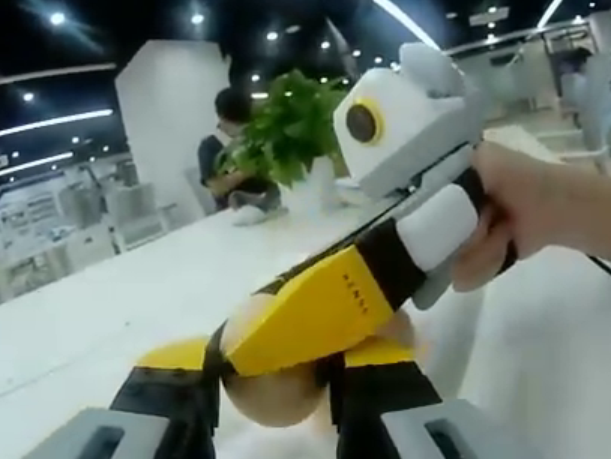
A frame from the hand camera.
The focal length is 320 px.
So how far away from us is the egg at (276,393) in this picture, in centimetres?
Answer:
Around 9.7 centimetres.
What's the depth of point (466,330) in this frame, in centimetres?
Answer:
Around 22.1 centimetres.
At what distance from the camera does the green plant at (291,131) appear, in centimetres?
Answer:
Around 64.6 centimetres.
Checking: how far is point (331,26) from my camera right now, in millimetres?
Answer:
Around 1650 millimetres.
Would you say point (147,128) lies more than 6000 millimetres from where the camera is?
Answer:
No.
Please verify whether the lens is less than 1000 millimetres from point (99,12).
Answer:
No.
